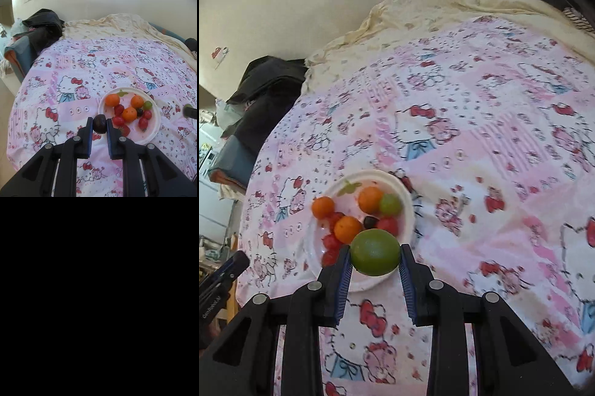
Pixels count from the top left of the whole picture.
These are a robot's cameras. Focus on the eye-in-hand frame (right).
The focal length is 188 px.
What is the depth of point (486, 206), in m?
0.198
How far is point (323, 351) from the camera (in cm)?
20.6
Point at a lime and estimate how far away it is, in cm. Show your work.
Position in the image: (375, 256)
Edge pixels: (350, 252), (400, 252)
Apparent size = 400 - 350 = 50 px
Physical size ≈ 3.0 cm
Distance = focal length · physical size / apparent size = 188 · 3.0 / 50 = 11.3 cm
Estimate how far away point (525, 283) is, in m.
0.131
